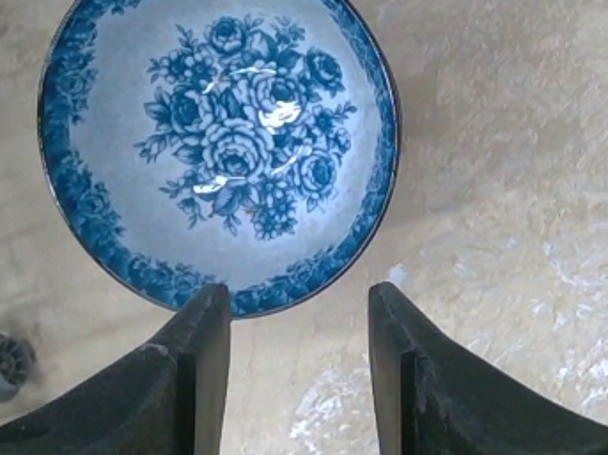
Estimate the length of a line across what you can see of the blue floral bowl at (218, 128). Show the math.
Physical size ≈ 11.5 cm
Edges: (40, 103), (397, 147)
Size in the image = √((397 − 40)² + (147 − 103)²) = 360 px
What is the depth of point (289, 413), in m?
0.337
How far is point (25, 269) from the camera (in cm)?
35.8
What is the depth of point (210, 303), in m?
0.128
